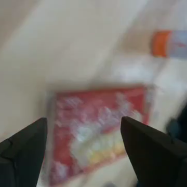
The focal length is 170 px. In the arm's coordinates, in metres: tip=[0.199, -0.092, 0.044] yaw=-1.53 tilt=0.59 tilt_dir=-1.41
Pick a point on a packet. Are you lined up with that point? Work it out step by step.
Packet: pixel (98, 130)
Going straight down, the gripper lands at: (45, 100)
Offset right in the image ≈ 0.059 m
Offset up in the image ≈ -0.043 m
Image right, in the arm's axes = (cos(yaw), sin(yaw)) = (cos(-1.53), sin(-1.53)) = (0.041, -0.999)
Image up, in the arm's axes = (-sin(yaw), cos(yaw)) = (0.999, 0.041)
Move = offset right · image right + offset up · image up = 0.059 · (0.041, -0.999) + (-0.043) · (0.999, 0.041) = (-0.041, -0.061) m
New position = tip + move = (0.199, -0.092) + (-0.041, -0.061) = (0.158, -0.153) m
Length of the move = √((-0.041)² + (-0.061)²) = 0.073 m
Lined up (within 0.02 m)? 0.073 ≥ 0.02, so no
